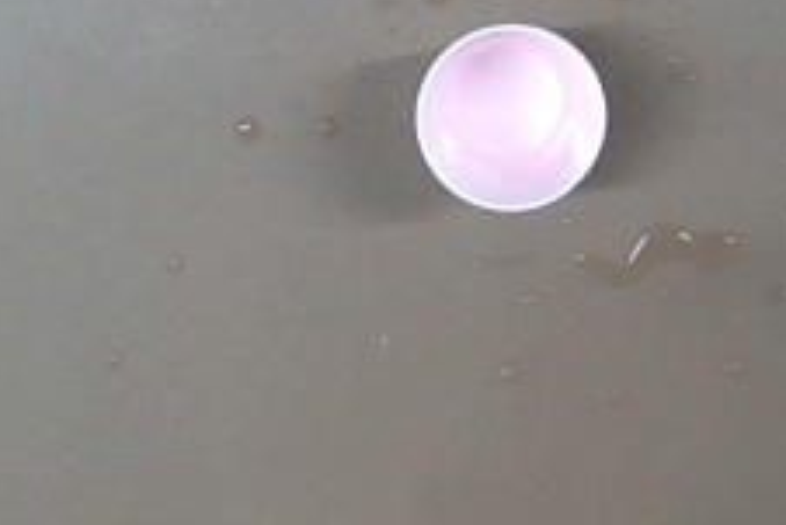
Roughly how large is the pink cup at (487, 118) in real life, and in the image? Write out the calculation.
True span: about 7.8 cm
Edges: (415, 118), (606, 118)
Span in pixels = 606 - 415 = 191 px
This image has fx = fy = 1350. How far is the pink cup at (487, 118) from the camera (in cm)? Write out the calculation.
Depth = focal length * true span / span in pixels = 1350 * 7.8 / 191 = 55.1 cm
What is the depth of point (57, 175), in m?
0.645
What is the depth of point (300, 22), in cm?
62.8
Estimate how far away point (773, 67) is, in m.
0.627
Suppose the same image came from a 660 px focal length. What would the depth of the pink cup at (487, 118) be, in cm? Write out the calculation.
Depth = focal length * true span / span in pixels = 660 * 7.8 / 191 = 27.0 cm
